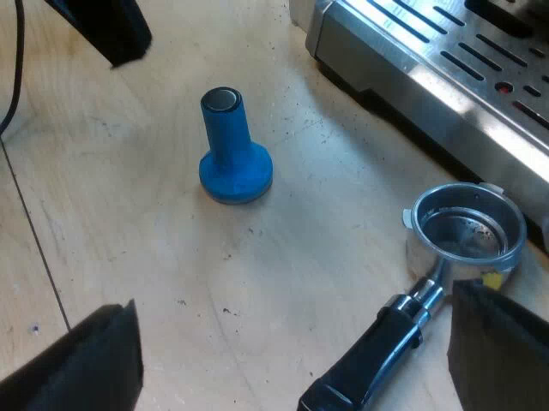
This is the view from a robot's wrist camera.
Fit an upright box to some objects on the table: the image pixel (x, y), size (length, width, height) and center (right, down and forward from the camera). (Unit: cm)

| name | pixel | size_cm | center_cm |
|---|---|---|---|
| blue coffee tamper | [236, 169] | [4.7, 3.4, 7.1] | [-2.6, -3.3, 33.1] |

